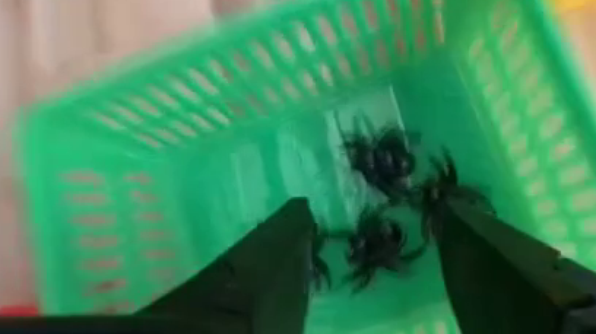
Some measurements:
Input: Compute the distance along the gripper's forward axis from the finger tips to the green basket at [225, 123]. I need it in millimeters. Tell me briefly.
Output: Something like 71 mm.
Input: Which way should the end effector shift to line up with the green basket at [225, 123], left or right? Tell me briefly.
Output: The green basket at [225, 123]? left.
